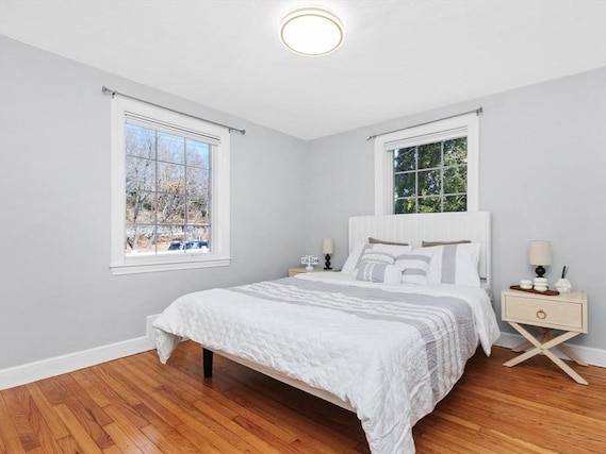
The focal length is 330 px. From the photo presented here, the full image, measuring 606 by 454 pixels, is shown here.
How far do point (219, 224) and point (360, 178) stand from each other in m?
1.85

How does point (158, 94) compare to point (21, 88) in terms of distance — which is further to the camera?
point (158, 94)

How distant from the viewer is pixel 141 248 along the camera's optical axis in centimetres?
328

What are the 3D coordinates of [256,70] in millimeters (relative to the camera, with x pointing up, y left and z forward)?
(1344, 398, 2838)

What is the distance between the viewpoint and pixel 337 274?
3.47 m

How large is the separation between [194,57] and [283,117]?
144cm

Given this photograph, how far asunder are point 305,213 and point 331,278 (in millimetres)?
1757

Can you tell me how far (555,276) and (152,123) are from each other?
13.0 ft

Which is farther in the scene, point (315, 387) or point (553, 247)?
point (553, 247)

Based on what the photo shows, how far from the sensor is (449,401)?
2.08 m

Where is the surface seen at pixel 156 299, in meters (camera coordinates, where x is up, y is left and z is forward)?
(-0.70, 1.42, 3.23)

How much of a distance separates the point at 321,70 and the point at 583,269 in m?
2.78

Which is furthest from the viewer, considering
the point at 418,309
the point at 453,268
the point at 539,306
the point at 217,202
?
the point at 217,202

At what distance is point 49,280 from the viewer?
8.54 ft

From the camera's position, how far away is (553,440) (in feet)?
5.45

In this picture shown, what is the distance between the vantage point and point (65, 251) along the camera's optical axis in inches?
106

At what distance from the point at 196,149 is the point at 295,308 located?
2.44 metres

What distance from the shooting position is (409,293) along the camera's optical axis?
8.07 feet

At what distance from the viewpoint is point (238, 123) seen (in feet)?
13.0

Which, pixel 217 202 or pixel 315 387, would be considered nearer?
pixel 315 387

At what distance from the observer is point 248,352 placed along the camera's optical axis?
6.20 ft

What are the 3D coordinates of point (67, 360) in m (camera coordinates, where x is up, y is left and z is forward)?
(-1.05, 1.84, 2.65)

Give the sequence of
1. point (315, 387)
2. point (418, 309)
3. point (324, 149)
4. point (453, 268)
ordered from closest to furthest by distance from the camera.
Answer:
point (315, 387)
point (418, 309)
point (453, 268)
point (324, 149)
